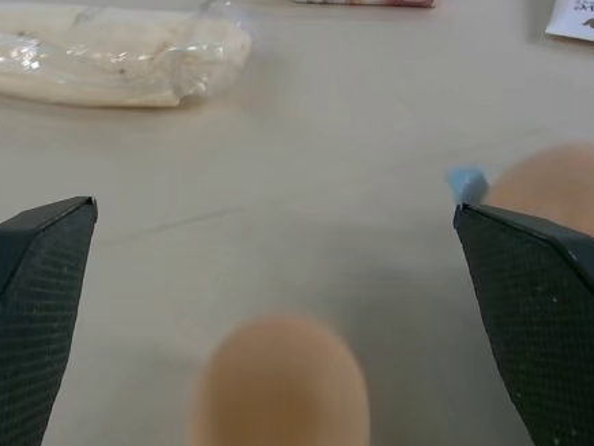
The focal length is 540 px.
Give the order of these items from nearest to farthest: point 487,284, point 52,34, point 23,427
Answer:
point 23,427
point 487,284
point 52,34

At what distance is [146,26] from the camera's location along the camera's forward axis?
26.6 cm

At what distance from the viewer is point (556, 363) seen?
0.077 metres

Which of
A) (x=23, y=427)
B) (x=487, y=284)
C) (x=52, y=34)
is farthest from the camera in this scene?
(x=52, y=34)

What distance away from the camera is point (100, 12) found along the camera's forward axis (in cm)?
27.2

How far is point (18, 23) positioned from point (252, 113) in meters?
0.135

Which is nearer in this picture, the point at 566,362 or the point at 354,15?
the point at 566,362

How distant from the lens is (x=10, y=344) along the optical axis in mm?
63

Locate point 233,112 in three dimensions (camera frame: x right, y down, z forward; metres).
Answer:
(-0.034, -0.059, 0.281)

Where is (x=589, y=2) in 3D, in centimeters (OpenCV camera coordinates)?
(18.8, -14.3, 35.5)

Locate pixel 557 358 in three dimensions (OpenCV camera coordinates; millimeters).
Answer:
(34, 18, 76)

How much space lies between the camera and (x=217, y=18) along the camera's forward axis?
0.271 metres

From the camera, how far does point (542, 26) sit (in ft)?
1.217

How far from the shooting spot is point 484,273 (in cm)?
9.6

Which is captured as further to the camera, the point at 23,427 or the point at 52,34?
the point at 52,34

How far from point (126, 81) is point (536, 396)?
24.3 cm

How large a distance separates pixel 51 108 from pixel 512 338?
27.0 cm

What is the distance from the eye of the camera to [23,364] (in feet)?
0.219

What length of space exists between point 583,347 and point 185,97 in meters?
0.230

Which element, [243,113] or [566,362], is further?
[243,113]

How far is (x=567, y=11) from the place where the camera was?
1.148 feet

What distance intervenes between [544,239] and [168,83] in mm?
224
